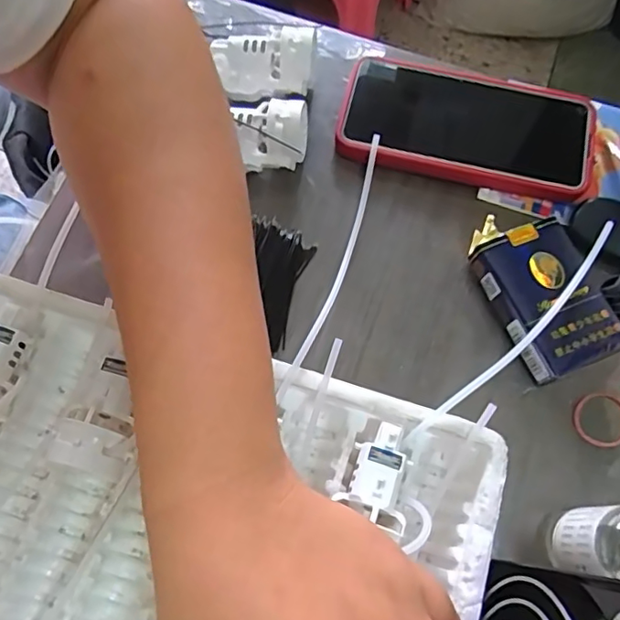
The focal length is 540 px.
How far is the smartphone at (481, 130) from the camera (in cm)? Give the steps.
Edge pixels: (341, 108), (593, 158)
True size across the view ≈ 16.7 cm
Apparent size = sqrt((593 - 341)^2 + (158 - 108)^2) = 257 px
Distance from the camera = focal length * true size / apparent size = 540 * 16.7 / 257 = 35.1 cm
